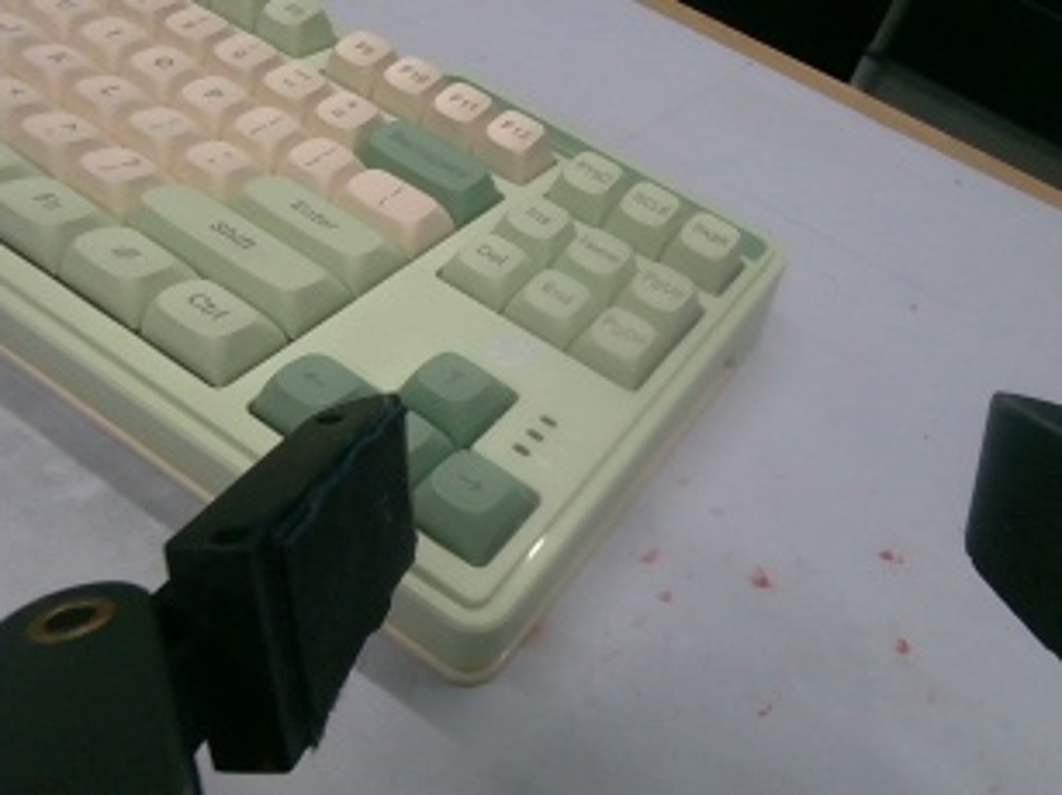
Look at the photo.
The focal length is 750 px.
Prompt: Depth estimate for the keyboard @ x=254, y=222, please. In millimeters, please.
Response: 177 millimeters

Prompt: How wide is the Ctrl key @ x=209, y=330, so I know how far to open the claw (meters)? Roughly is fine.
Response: 0.02 meters

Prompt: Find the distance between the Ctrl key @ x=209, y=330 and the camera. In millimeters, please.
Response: 148 millimeters

